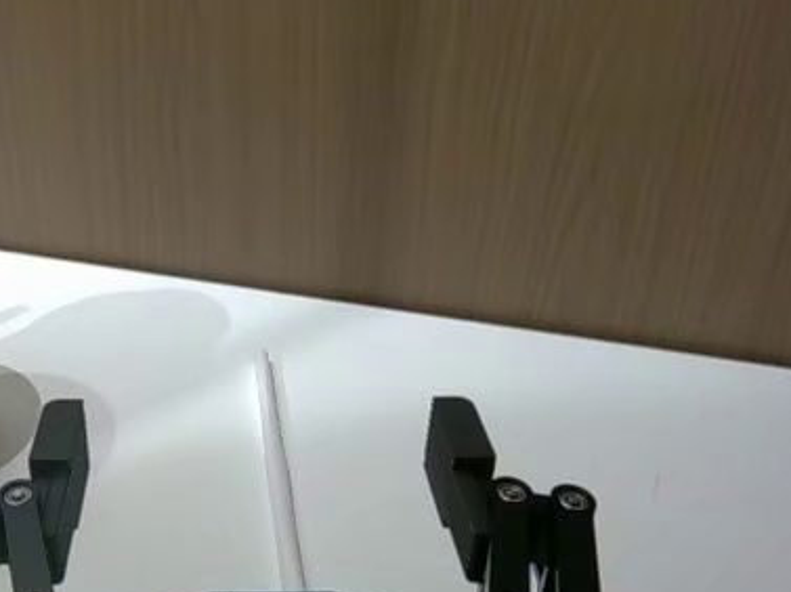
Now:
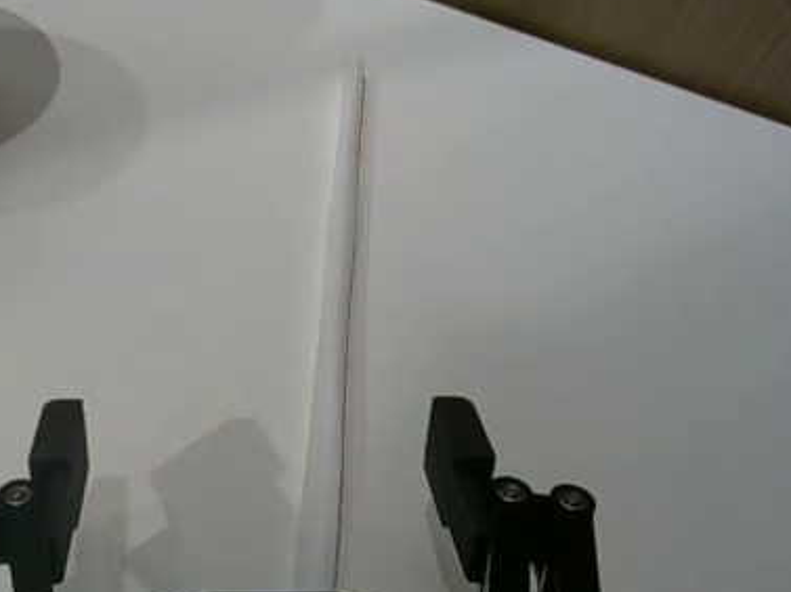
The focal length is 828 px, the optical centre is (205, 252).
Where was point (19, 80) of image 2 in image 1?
[10, 413]
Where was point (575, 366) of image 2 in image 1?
hidden
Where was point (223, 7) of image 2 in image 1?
[154, 330]
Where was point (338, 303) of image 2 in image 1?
[286, 531]
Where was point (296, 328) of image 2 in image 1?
[259, 555]
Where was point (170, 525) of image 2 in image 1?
out of view
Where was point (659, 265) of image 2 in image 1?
[513, 454]
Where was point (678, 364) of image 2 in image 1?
hidden
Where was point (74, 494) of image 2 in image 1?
on the gripper
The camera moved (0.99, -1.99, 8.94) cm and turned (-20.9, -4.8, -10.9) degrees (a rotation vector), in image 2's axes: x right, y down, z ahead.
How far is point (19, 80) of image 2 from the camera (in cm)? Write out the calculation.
Match in image 1: (10, 413)
Lens distortion: small
Corrected for the turn = (10, 413) rotated by (20.9, 4.8, 10.9) degrees = (84, 76)
Disparity in x = 84 - 19 = 65 px
Pixels from centre = 84 - 205 = -121 px
Depth = (focal length × move right - pixels from centre × move ahead) / disparity = (828 × 0.99 - (-121) × 8.94) / 65 = (819.72 - (-1081.74)) / 65 = 1901.46 / 65 = 29.3 cm
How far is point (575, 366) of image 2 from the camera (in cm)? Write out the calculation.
Match in image 1: hidden, so can't triangulate
Depth ≈ 23.2 cm
